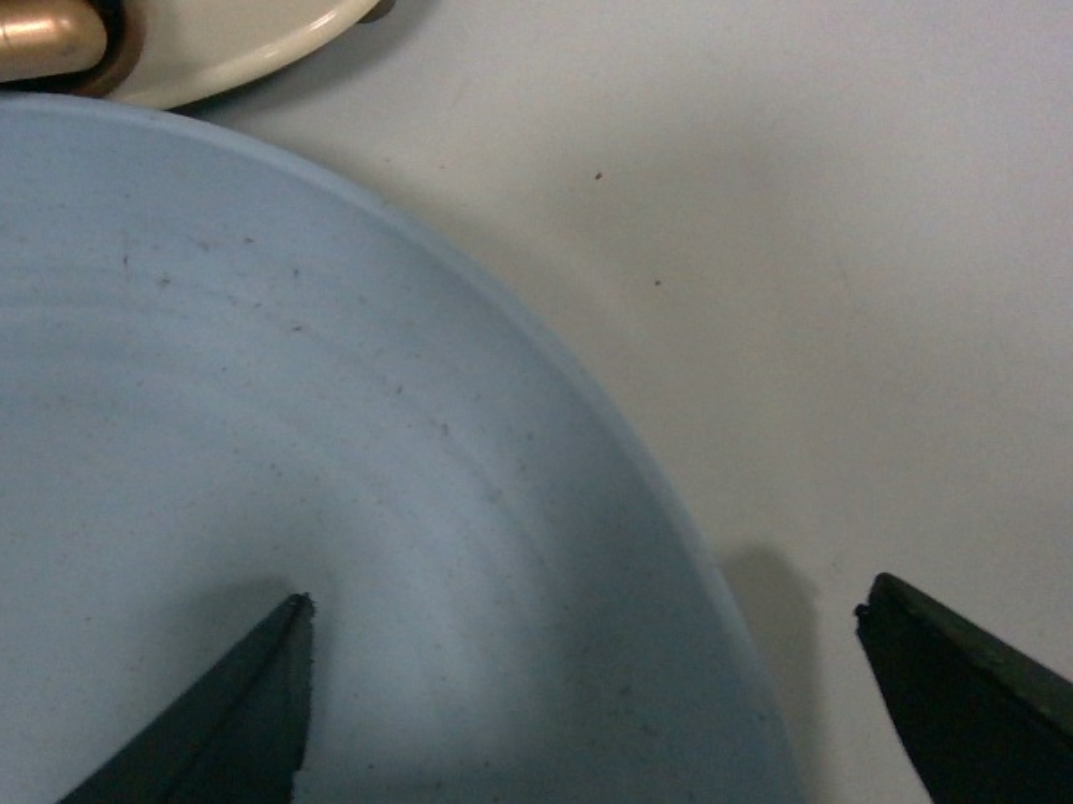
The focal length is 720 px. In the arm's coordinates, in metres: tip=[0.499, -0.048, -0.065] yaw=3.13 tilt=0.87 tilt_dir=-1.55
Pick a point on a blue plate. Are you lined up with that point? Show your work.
Blue plate: pixel (221, 386)
Spot straight below the gripper: (555, 599)
Error right in the picture ≈ -0.052 m
Error up in the picture ≈ 0.032 m
Picture right, in the arm's axes = (cos(yaw), sin(yaw)) = (cos(3.13), sin(3.13)) = (-1.000, 0.012)
Picture up, in the arm's axes = (-sin(yaw), cos(yaw)) = (-0.012, -1.000)
Move = error right · picture right + error up · picture up = -0.052 · (-1.000, 0.012) + 0.032 · (-0.012, -1.000) = (0.052, -0.033) m
Target = tip + move = (0.499, -0.048) + (0.052, -0.033) = (0.551, -0.081) m
Length of the move = √(0.052² + (-0.033)²) = 0.062 m
Lined up (within 0.02 m)? 0.062 ≥ 0.02, so no
